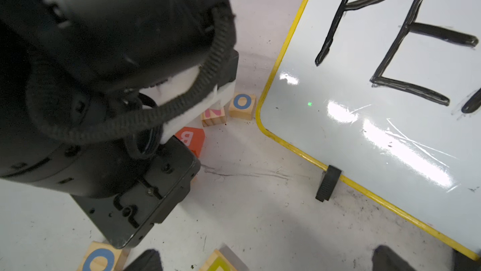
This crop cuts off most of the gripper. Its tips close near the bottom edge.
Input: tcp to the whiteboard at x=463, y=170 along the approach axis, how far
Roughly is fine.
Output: 0.10 m
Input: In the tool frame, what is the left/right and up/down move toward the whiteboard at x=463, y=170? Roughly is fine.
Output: right by 0.17 m and down by 0.03 m
